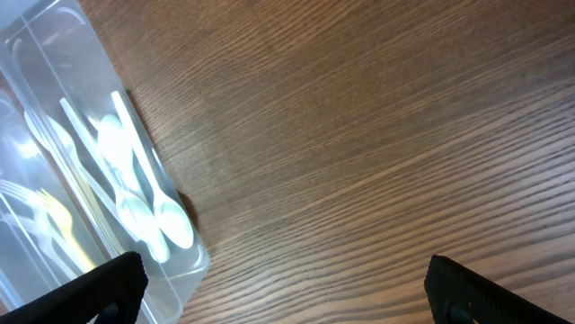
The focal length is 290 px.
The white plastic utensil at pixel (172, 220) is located 23.2 centimetres from the end effector's fingertips.
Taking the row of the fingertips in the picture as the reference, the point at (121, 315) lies below it.
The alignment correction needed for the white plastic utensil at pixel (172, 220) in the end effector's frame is 11.5 centimetres to the left and 10.6 centimetres down.
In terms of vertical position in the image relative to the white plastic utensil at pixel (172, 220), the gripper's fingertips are further down.
